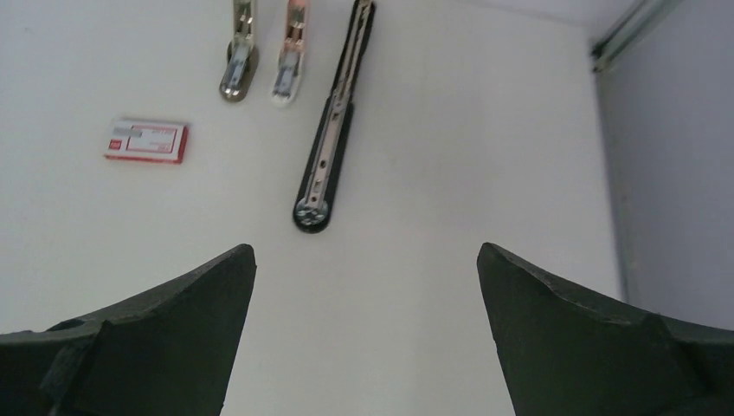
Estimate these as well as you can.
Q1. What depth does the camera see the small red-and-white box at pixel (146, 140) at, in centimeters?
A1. Maybe 36.4 centimeters.

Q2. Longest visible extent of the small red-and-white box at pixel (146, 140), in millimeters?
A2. Looks like 73 millimeters.

